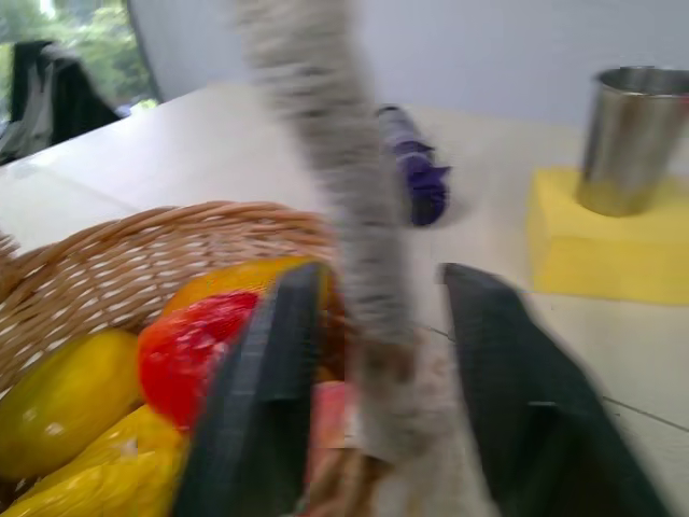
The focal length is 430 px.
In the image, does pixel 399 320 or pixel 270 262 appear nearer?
pixel 399 320

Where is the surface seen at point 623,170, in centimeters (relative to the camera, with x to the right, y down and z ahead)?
(17.8, -5.4, 26.2)

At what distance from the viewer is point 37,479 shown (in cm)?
18.3

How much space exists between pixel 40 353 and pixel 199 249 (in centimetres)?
9.1

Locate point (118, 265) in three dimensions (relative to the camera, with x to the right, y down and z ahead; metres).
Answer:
(-0.118, 0.004, 0.227)

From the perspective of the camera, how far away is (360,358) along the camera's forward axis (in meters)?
0.095

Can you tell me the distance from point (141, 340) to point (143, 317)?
0.234 feet

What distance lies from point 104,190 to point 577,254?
19.75 inches

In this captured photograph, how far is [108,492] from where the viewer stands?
0.467ft

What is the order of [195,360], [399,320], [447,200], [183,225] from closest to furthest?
[399,320]
[195,360]
[183,225]
[447,200]

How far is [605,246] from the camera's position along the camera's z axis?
265 millimetres

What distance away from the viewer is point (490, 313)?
0.244 feet

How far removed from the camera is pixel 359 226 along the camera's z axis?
7.5 centimetres

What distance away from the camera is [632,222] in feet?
0.888

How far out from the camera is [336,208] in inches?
2.96

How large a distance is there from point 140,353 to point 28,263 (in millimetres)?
77

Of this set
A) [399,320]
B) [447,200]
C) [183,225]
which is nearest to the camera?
[399,320]

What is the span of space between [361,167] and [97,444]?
18.4cm

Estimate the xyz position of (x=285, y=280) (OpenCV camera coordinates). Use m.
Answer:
(-0.010, 0.004, 0.078)

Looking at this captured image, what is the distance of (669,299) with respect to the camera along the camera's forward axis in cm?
26.2

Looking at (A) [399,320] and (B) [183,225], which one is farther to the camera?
(B) [183,225]

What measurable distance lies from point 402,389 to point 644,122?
24.4 centimetres

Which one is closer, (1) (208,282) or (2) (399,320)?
(2) (399,320)
